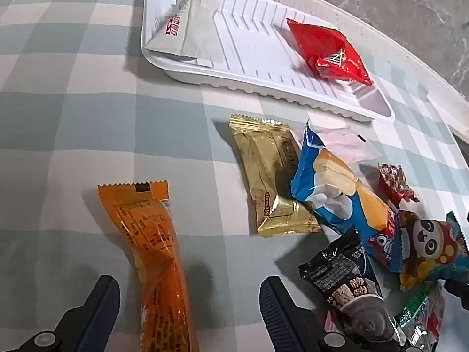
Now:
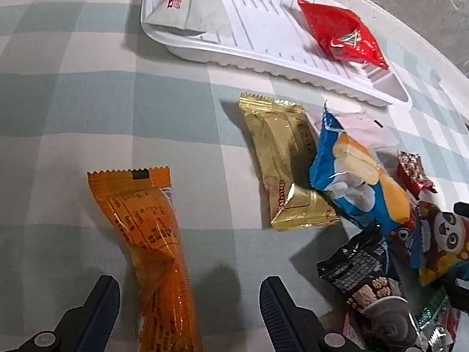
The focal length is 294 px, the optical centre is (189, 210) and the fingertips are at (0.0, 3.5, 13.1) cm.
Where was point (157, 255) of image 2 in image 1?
[158, 256]
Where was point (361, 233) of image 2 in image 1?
[340, 239]
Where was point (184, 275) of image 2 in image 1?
[181, 273]
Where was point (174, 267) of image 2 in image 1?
[173, 265]
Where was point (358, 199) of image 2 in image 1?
[337, 208]
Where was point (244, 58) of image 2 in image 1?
[235, 81]
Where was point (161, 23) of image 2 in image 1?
[160, 49]
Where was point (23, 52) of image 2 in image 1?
[32, 72]
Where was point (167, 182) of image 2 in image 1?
[165, 194]
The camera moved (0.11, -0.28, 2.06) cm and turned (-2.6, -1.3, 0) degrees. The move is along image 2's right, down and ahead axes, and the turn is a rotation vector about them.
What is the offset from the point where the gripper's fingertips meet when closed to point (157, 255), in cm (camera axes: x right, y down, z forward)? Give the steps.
In image 1: (158, 256)
Lens distortion: small
With the camera's turn undone = (158, 256) rotated by (2.6, 1.3, 0) degrees = (165, 242)
Parallax in y = 242 - 255 = -13 px
Pixels from centre = 242 - 210 = 32 px
Depth = (focal length * move down - pixels from centre * move ahead) / parallax = (294 * (-0.28) - 32 * 2.06) / (-13) = (-82.32 - 65.92) / (-13) = -148.24 / (-13) = 11.4 cm
Right of the camera = (x - centre x) * depth / focal length = (157 - 189) * 11.4 / 294 = -1.2 cm
Down from the camera = (y - centre y) * depth / focal length = (255 - 210) * 11.4 / 294 = 1.7 cm
From the fingertips = (right, down, depth) - fingertips = (-1.2, 1.7, 11.4) - (0.0, 3.5, 13.1) = (-1.2, -1.8, -1.7) cm
Between the fingers? no
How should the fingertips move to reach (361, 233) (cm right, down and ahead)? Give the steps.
In image 1: (340, 239)
Lens distortion: too large to triangulate
Depth by eye ≈ 14.7 cm
Right of the camera ≈ 9.9 cm
Down from the camera ≈ 1.3 cm
From the fingertips = (right, down, depth) - fingertips = (9.9, 1.3, 14.7) - (0.0, 3.5, 13.1) = (9.9, -2.2, 1.6) cm
Between the fingers? no
